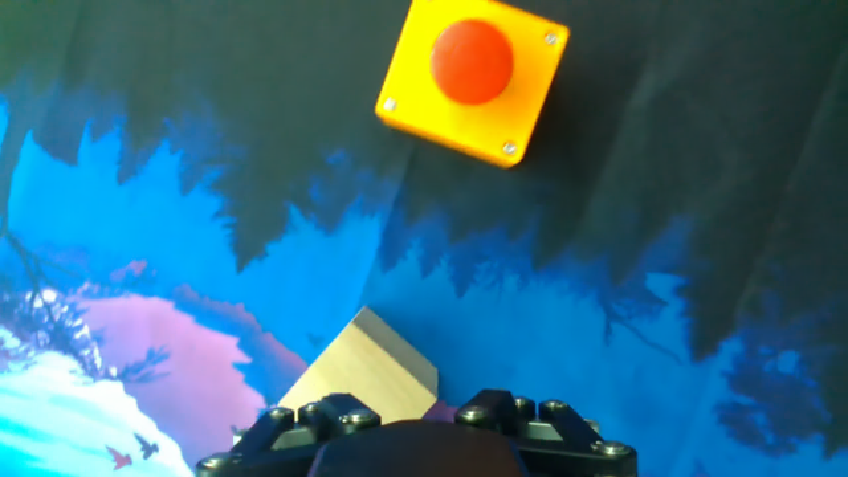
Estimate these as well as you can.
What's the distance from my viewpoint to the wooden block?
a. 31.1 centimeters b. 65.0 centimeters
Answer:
a. 31.1 centimeters
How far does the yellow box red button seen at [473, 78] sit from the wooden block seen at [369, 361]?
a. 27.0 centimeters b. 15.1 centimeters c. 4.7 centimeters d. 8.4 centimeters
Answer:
b. 15.1 centimeters
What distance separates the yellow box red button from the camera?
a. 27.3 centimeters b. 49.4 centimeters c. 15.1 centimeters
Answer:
a. 27.3 centimeters
